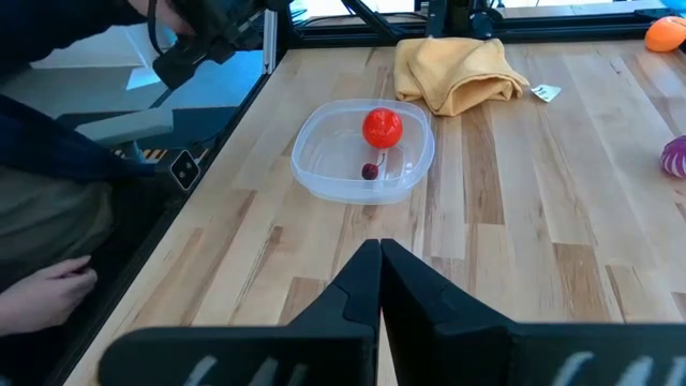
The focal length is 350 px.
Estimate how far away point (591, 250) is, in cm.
35.9
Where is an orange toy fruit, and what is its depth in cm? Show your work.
Pixel: (382, 127)
Edge pixels: (362, 128), (402, 128)
Size in pixels = 402 - 362 = 40 px
Real size ~ 5.3 cm
Distance from the camera = focal length * real size / size in pixels = 350 * 5.3 / 40 = 46.4 cm
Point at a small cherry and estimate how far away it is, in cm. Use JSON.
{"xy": [370, 169], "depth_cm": 44.9}
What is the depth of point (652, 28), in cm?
60.7
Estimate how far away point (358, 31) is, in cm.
76.4
